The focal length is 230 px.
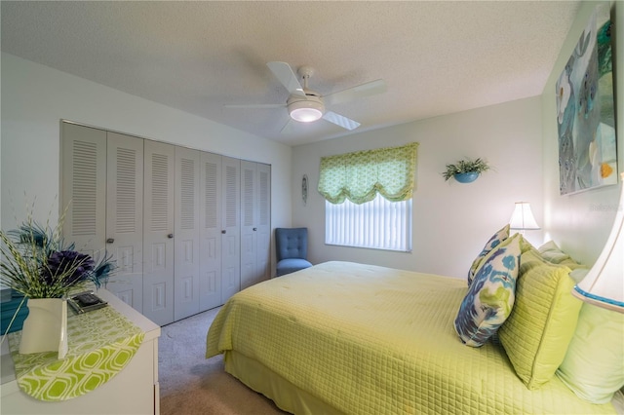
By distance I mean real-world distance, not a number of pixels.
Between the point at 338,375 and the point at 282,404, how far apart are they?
1.87 feet

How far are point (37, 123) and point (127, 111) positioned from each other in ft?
2.20

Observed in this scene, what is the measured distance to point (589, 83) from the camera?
1.15 meters

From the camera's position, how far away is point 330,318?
1.44 metres

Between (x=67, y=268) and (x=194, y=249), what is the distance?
2105 mm

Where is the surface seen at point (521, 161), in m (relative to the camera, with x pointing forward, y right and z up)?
(2.51, 2.24, 0.50)

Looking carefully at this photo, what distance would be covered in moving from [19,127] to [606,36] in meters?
3.69

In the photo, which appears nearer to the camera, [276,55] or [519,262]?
[519,262]

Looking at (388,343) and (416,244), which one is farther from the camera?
(416,244)

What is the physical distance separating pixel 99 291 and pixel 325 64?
2267 millimetres

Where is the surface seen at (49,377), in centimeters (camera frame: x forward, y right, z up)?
(80, -90, -58)

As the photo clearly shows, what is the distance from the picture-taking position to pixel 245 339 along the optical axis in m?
1.67

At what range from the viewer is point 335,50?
1.71 m

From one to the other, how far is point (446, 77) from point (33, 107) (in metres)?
3.48

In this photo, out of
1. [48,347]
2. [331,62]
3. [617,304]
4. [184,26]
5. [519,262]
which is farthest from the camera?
[331,62]

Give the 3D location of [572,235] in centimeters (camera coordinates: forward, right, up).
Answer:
(150, 167, -18)

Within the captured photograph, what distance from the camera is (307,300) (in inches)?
66.6

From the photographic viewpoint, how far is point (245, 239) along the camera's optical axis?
3572 mm

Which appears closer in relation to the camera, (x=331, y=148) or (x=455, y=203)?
(x=455, y=203)

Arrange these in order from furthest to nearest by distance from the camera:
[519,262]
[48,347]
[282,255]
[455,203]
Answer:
[282,255] → [455,203] → [519,262] → [48,347]

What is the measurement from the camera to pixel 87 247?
7.17 feet

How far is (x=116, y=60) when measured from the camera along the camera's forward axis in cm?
188

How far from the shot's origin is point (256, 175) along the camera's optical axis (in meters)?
3.73
